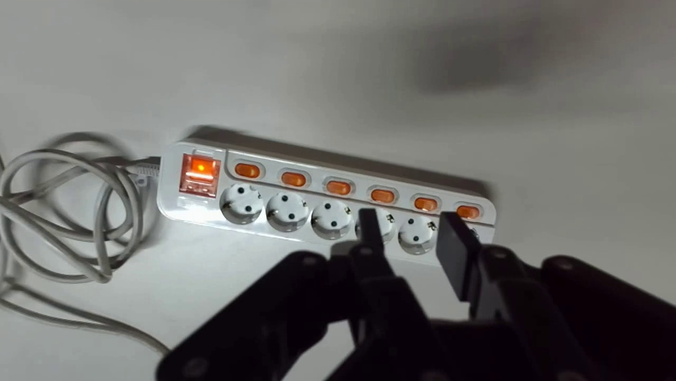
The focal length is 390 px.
From the camera's point of view, is the surface at column 241, row 212 or the surface at column 655, row 260 farther away?
[A] the surface at column 655, row 260 [B] the surface at column 241, row 212
Answer:
A
Depth check: is the surface at column 480, row 279 in front of the surface at column 517, row 236 from the camera's point of view?
[A] Yes [B] No
Answer:
A
Would you say the surface at column 423, row 153 sits under 0.93 metres away from the camera?
[A] No [B] Yes
Answer:
B
How far does the small switch at pixel column 338, row 187 lie from the point of view of this shot?
[A] 0.17 metres [B] 0.09 metres [C] 0.36 metres [D] 0.74 metres
Answer:
C
Camera distance of the surface at column 142, row 146?
[A] 0.37 metres [B] 0.73 metres [C] 1.41 metres [D] 2.76 metres
Answer:
A
How far is it from the small switch at pixel column 338, row 187 over to the surface at column 655, row 260?
[A] 0.63 metres [B] 0.38 metres [C] 1.06 metres [D] 0.22 metres
Answer:
B
Work out how far the surface at column 496, row 81 is from the camera's viewpoint.
[A] 0.19 metres [B] 0.38 metres
Answer:
B
Let me check the distance from the surface at column 142, row 146 to the surface at column 517, row 236.
[A] 0.40 metres [B] 0.26 metres
Answer:
A
